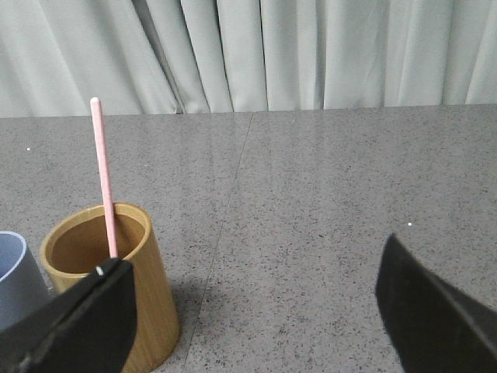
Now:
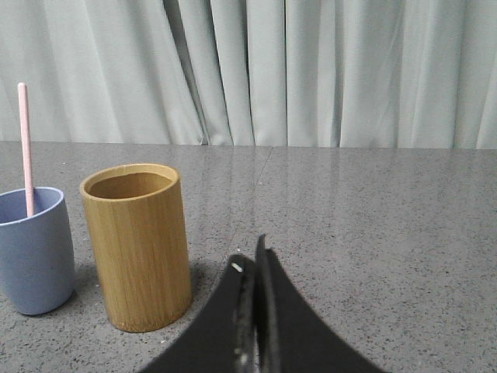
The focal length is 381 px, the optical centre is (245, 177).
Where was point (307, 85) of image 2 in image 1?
[287, 43]
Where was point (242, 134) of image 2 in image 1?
[219, 99]
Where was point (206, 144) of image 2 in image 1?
[181, 112]
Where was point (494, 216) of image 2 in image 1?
[484, 198]
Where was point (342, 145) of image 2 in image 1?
[326, 107]
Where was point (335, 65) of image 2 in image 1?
[316, 20]
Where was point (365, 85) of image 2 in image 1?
[349, 42]
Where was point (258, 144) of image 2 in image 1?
[237, 110]
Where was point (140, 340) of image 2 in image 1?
out of view
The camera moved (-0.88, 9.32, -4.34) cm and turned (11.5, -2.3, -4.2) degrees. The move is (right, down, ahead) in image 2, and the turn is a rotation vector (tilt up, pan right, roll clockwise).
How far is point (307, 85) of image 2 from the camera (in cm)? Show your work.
In image 1: (287, 43)
Lens distortion: small
Without the rotation = (287, 43) rotated by (-11.5, 2.3, 4.2) degrees = (307, 128)
Parallax in y = 128 - 85 = 43 px
Pixels from centre = 128 - 177 = -49 px
Depth = (focal length * move down - pixels from centre * move ahead) / parallax = (381 * 9.32 - (-49) * (-4.34)) / 43 = (3550.92 - 212.66) / 43 = 3338.26 / 43 = 77.6 cm
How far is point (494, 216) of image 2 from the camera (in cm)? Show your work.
In image 1: (484, 198)
Lens distortion: small
Without the rotation = (484, 198) rotated by (-11.5, 2.3, 4.2) degrees = (510, 298)
Parallax in y = 298 - 216 = 82 px
Pixels from centre = 298 - 177 = 121 px
Depth = (focal length * move down - pixels from centre * move ahead) / parallax = (381 * 9.32 - 121 * (-4.34)) / 82 = (3550.92 - (-525.14)) / 82 = 4076.06 / 82 = 49.7 cm
